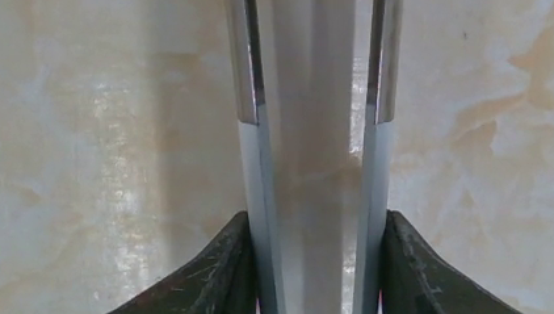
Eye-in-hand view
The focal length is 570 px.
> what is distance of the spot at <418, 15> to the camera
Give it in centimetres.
14.3
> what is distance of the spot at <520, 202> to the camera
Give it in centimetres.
16.1
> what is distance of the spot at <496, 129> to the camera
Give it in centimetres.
15.4
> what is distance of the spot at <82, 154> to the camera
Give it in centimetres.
14.5
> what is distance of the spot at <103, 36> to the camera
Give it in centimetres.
13.8
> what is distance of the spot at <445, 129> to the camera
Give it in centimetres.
15.3
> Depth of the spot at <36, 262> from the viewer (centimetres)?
15.2
